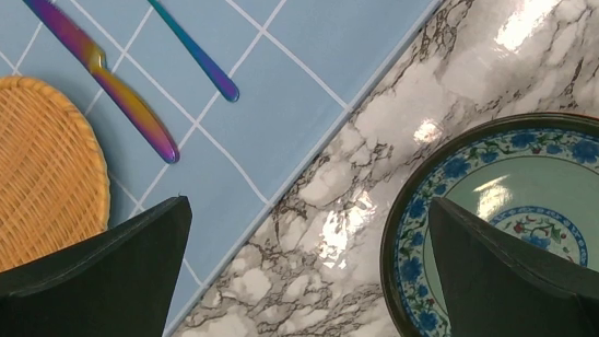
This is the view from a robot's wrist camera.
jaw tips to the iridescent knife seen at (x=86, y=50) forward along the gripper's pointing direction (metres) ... 0.191
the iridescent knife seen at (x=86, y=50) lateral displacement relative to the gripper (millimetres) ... left: 179
